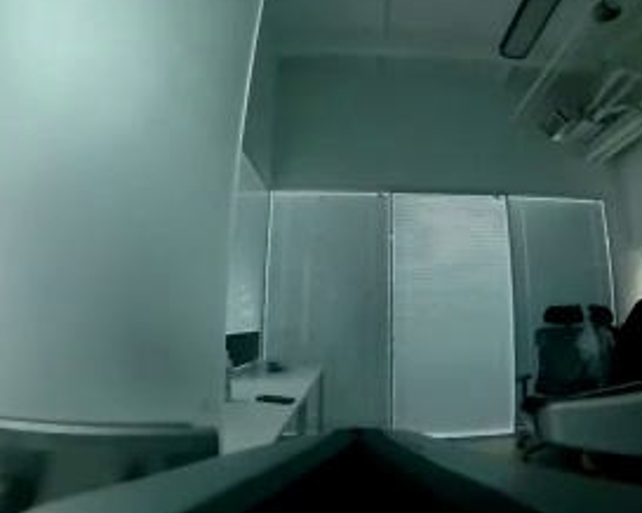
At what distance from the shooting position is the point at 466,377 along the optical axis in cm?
291.1

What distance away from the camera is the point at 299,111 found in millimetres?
3337

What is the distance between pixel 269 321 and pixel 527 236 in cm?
255.2

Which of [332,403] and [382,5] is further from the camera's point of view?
[332,403]

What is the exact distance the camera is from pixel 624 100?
2.424 metres

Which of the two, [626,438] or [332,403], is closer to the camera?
[626,438]

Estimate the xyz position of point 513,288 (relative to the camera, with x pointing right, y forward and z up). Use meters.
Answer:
(1.767, 2.966, -0.293)

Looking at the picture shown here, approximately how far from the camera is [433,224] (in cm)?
313.8

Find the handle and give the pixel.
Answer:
[50,455]

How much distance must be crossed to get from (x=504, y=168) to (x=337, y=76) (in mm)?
1888

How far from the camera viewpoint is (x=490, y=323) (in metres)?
2.951

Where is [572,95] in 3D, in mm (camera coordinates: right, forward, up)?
(2647, 3049, 1748)

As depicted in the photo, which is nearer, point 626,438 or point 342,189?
point 626,438

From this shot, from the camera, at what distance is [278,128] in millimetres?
3337

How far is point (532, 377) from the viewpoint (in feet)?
8.590

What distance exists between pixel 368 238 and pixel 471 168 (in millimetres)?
1204

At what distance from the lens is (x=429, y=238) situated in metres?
3.126

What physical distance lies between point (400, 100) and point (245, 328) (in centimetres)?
255.4
